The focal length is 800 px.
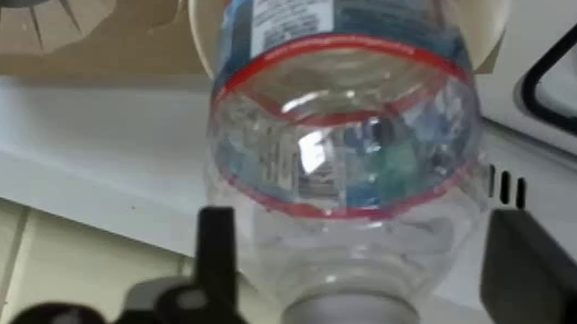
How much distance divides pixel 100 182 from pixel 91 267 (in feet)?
0.184

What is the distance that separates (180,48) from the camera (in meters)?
0.272

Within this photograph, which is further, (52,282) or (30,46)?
(52,282)

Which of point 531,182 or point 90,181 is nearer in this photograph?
point 90,181

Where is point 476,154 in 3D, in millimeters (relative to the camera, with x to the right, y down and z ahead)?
(41, -1, 181)

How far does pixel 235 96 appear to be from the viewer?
0.180 meters

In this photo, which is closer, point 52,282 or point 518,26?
point 52,282

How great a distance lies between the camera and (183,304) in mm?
121

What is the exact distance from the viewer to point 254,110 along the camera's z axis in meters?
0.176

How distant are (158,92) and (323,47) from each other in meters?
0.212

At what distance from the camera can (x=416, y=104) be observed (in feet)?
0.565

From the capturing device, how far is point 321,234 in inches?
6.61

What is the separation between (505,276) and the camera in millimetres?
159

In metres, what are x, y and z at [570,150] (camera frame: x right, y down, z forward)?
(0.163, -0.006, 0.487)

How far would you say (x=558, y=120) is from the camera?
47.0 cm

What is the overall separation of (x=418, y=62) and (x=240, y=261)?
5.8 centimetres

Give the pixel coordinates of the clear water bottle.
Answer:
[348, 137]

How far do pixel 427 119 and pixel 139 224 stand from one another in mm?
226
